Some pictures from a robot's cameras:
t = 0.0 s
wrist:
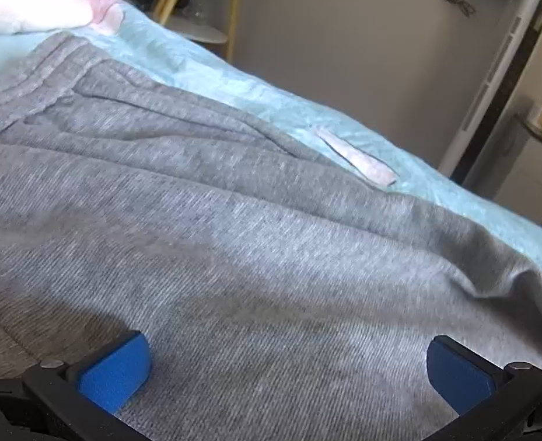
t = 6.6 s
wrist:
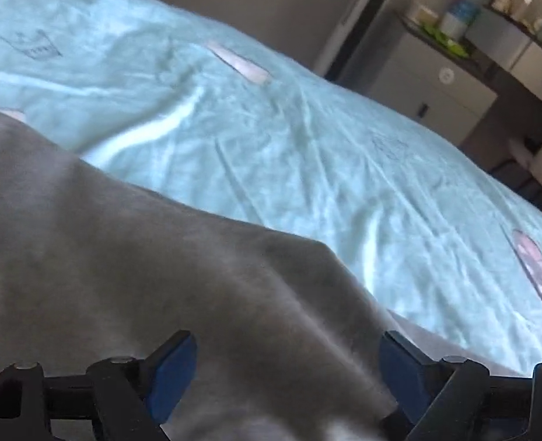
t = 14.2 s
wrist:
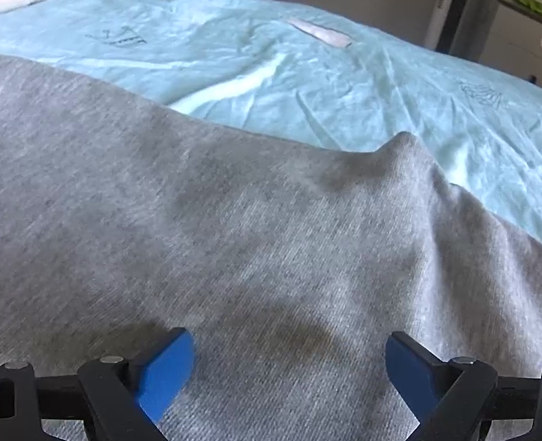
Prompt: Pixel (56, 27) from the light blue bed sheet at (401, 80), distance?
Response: 35 cm

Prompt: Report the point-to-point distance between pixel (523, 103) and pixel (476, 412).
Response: 46 cm

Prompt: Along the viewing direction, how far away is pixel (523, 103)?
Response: 43 cm

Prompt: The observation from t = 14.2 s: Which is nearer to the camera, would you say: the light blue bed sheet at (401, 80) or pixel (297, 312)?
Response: Pixel (297, 312)

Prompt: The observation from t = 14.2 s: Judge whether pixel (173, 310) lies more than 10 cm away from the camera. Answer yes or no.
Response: Yes

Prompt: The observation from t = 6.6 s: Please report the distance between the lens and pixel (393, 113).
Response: 57 cm

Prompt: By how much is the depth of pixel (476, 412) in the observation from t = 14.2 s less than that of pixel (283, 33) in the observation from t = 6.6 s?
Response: 161 cm

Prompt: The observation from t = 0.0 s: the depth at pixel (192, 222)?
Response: 18 cm

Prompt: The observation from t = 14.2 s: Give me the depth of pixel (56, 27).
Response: 39 cm

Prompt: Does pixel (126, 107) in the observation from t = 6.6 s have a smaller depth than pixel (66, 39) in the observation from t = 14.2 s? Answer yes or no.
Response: Yes

